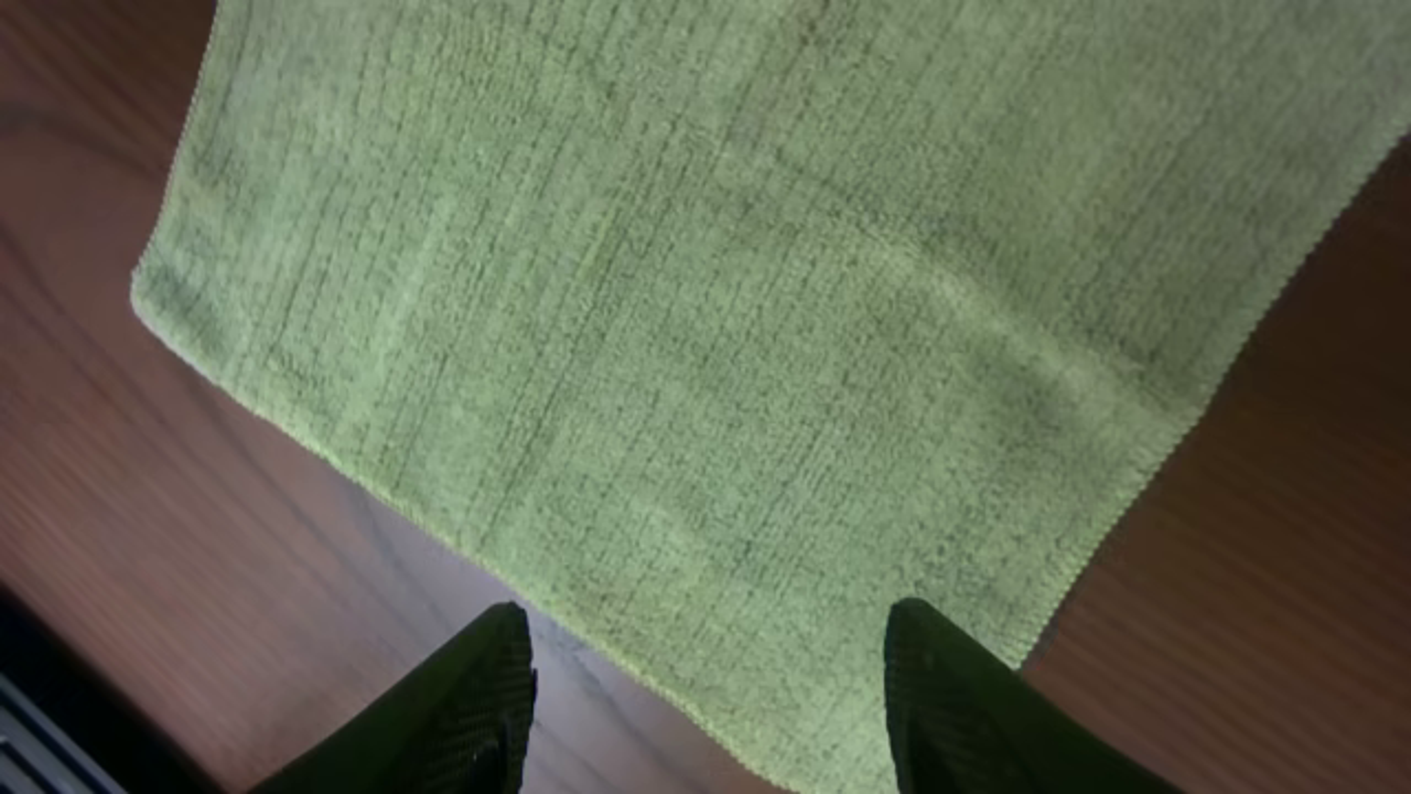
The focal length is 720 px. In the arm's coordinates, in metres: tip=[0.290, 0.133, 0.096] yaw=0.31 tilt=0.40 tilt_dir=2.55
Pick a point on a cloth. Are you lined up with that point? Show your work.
Cloth: pixel (752, 296)
Spot straight below the gripper: (800, 477)
Offset right in the picture ≈ -0.014 m
Offset up in the picture ≈ 0.049 m
Picture right, in the arm's axes = (cos(yaw), sin(yaw)) = (cos(0.31), sin(0.31)) = (0.952, 0.305)
Picture up, in the arm's axes = (-sin(yaw), cos(yaw)) = (-0.305, 0.952)
Move = offset right × picture right + offset up × picture up = -0.014 × (0.952, 0.305) + 0.049 × (-0.305, 0.952) = (-0.028, 0.042) m
Target = tip + move = (0.290, 0.133) + (-0.028, 0.042) = (0.262, 0.175) m
Distance to move = √((-0.028)² + 0.042²) = 0.050 m
Lined up (within 0.02 m)? 0.050 ≥ 0.02, so no
